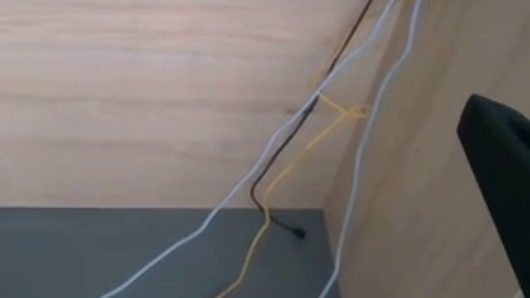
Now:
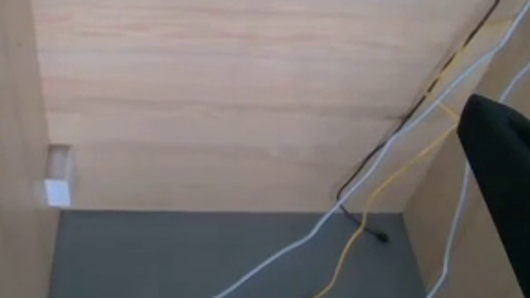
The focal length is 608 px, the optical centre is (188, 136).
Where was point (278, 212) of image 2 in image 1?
[196, 208]
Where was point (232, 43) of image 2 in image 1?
[117, 37]
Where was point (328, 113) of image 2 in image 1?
[227, 107]
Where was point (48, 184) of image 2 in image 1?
out of view
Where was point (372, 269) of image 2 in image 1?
[285, 265]
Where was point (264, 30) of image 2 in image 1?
[146, 24]
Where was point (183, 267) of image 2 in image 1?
[93, 263]
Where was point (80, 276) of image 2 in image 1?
out of view
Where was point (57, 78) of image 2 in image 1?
out of view
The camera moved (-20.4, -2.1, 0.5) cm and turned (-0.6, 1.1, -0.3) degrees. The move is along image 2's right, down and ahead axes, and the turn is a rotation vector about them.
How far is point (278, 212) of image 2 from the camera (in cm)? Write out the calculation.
In image 1: (196, 208)
Lens distortion: small
Without the rotation = (196, 208) rotated by (0.6, -1.1, 0.3) degrees = (184, 202)
Shift in x = 184 - 278 = -94 px
Pixels from centre = 184 - 188 = -4 px
Depth = (focal length * move right - pixels from centre * move ahead) / shift = (608 * (-20.4) - (-4) * 0.5) / (-94) = (-12403.2 - (-2)) / (-94) = -12401.2 / (-94) = 131.9 cm
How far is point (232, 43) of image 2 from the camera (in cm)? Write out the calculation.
In image 1: (117, 37)
Lens distortion: small
Without the rotation = (117, 37) rotated by (0.6, -1.1, 0.3) degrees = (106, 30)
Shift in x = 106 - 232 = -126 px
Pixels from centre = 106 - 188 = -82 px
Depth = (focal length * move right - pixels from centre * move ahead) / shift = (608 * (-20.4) - (-82) * 0.5) / (-126) = (-12403.2 - (-41)) / (-126) = -12362.2 / (-126) = 98.1 cm
